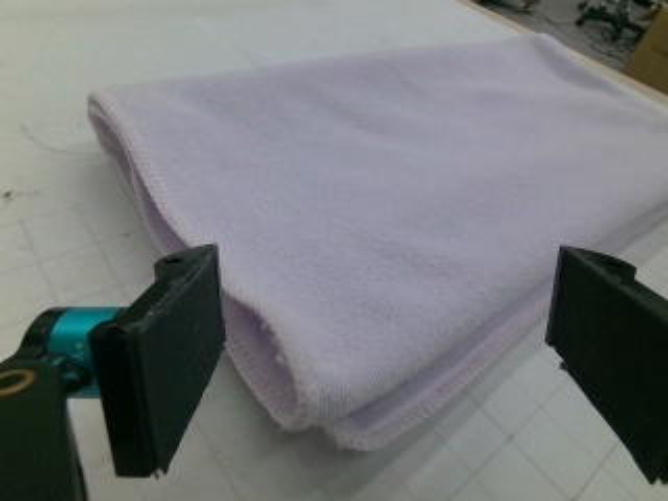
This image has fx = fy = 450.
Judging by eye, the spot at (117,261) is 6.6 inches from the camera.
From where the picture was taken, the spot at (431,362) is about 5.7 inches away.
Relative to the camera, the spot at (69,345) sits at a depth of 2.8 inches.
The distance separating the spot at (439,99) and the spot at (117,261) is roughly 7.7 inches.
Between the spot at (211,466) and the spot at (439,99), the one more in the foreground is the spot at (211,466).
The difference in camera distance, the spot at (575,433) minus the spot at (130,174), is -1.3 inches.
